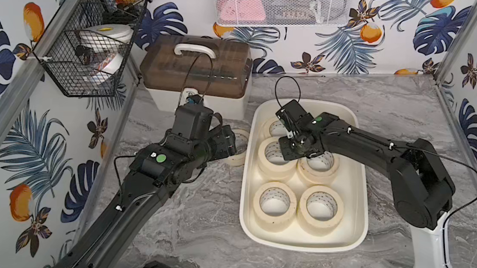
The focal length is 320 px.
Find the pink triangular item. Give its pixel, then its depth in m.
(245, 6), 0.886 m
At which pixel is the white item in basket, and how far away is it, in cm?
(109, 42), 81.9 cm
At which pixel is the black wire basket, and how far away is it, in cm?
(87, 53), 95.8 cm
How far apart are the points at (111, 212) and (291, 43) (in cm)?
85.4
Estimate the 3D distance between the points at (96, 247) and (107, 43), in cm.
56.0
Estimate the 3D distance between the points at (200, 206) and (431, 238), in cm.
59.5
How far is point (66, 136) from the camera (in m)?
0.87
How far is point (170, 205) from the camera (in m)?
0.91
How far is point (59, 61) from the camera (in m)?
0.77
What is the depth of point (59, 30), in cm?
78.3
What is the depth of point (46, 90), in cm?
78.1
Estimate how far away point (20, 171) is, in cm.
69.9
